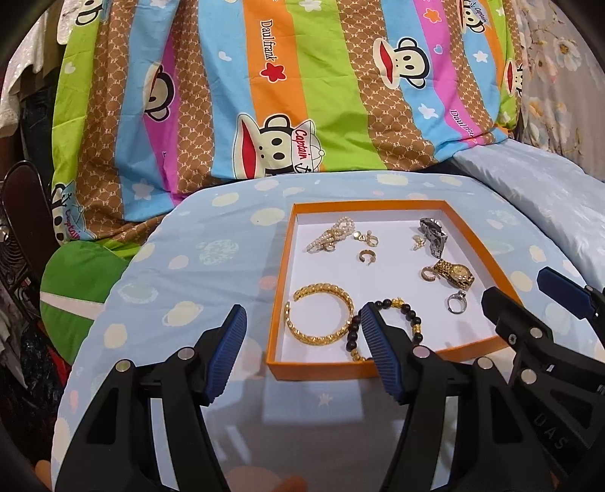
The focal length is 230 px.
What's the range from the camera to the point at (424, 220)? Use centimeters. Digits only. 26.0
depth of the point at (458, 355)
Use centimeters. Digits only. 12.0
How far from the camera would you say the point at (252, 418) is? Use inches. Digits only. 4.8
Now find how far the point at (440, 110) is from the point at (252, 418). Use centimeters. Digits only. 78.3
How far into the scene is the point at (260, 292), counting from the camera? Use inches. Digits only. 8.6
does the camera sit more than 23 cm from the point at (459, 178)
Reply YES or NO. YES
